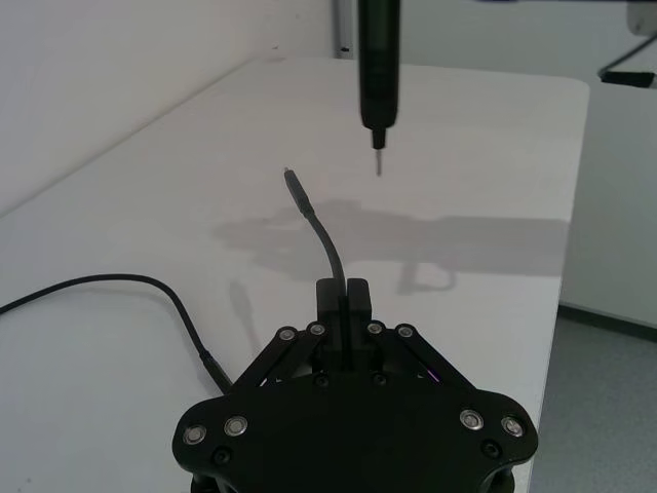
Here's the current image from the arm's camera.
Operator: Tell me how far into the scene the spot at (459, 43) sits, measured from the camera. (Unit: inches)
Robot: 31 inches
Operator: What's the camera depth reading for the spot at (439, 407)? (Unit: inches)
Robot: 4 inches
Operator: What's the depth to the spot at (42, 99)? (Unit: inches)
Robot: 17 inches
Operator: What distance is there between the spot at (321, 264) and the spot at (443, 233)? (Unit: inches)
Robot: 4 inches
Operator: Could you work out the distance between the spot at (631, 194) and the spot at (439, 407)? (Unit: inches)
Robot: 36 inches
